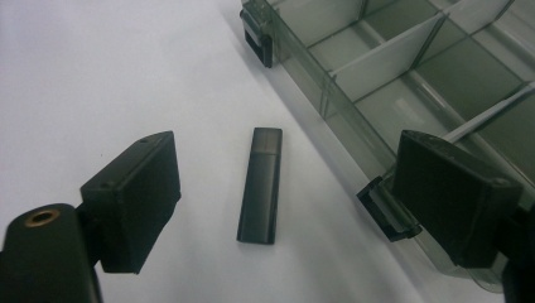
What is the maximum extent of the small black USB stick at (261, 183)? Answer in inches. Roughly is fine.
2 in
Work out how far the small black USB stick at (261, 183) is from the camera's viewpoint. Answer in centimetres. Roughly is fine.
14 cm
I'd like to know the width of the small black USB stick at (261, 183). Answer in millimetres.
17 mm
